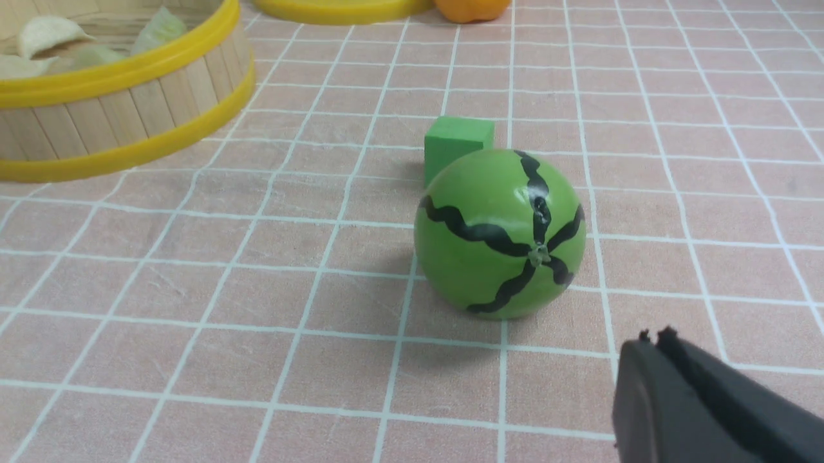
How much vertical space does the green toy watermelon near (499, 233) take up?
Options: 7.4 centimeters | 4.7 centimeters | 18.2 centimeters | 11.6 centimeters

7.4 centimeters

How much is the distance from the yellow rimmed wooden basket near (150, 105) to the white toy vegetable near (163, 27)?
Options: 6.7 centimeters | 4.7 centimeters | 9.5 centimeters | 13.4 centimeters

9.5 centimeters

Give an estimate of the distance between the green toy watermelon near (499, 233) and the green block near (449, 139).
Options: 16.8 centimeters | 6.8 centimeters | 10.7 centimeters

10.7 centimeters

